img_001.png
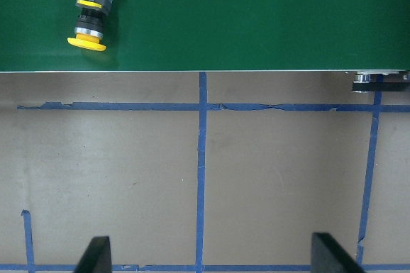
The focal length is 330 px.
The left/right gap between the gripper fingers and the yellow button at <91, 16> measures 0.109 m left.
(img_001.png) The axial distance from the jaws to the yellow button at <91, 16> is 0.197 m.
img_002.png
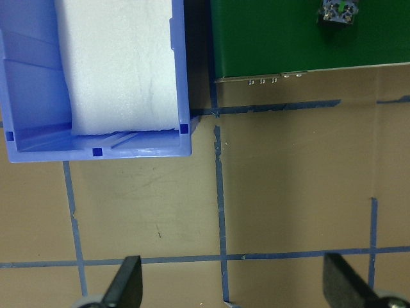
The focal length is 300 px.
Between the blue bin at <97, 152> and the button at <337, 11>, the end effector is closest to the blue bin.
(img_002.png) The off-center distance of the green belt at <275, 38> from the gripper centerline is 0.068 m right.
